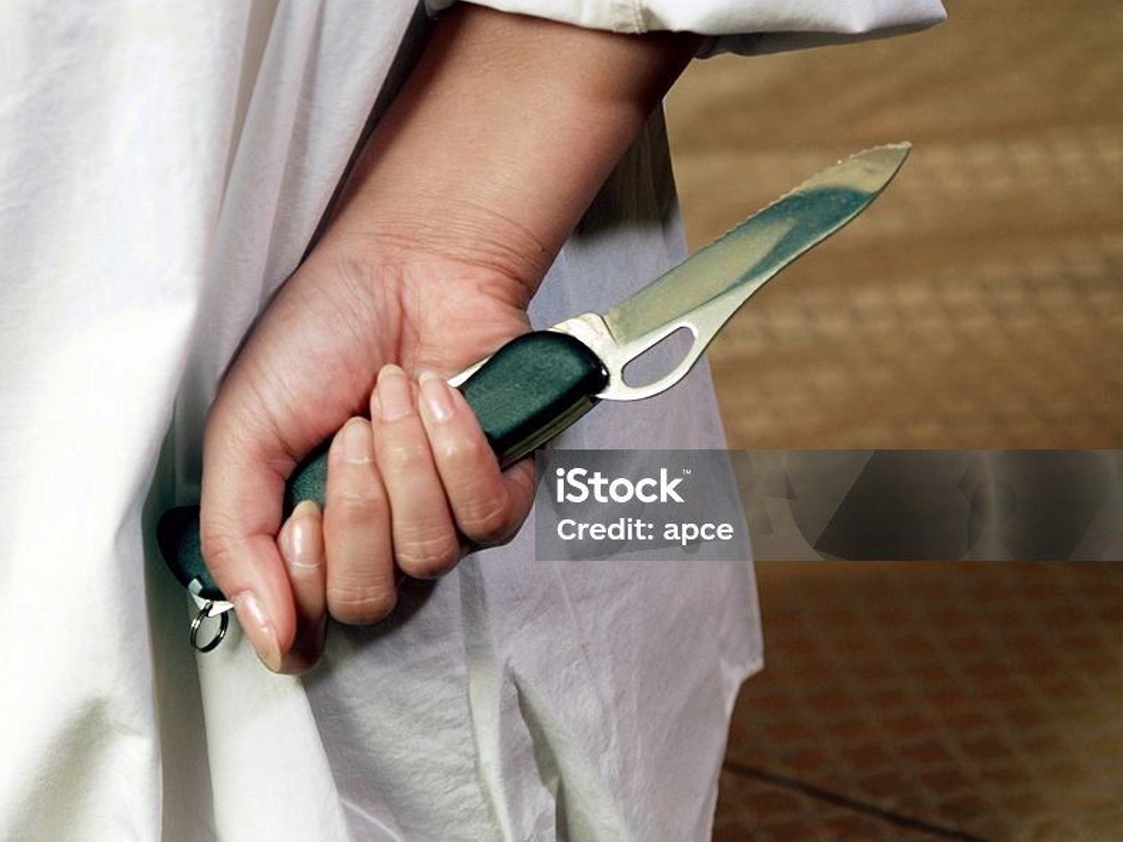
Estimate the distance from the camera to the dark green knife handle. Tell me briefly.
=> 51.7 cm, roughly.
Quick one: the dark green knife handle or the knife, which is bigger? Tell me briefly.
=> The knife, I'd say.
